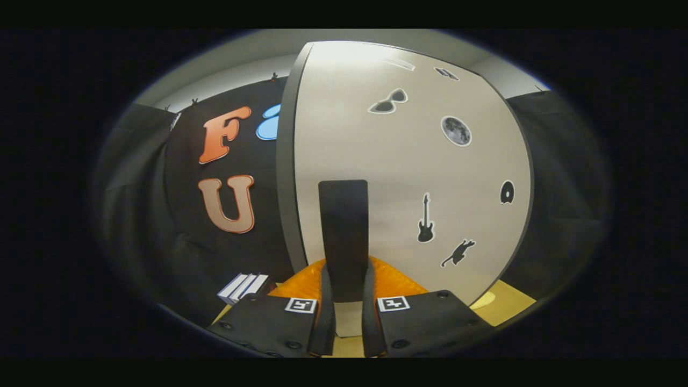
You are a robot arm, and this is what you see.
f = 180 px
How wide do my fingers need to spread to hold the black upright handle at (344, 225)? 3.0 centimeters.
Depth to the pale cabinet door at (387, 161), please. 15.1 centimeters.
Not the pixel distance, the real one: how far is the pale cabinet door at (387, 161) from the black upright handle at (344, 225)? 8.0 centimeters.
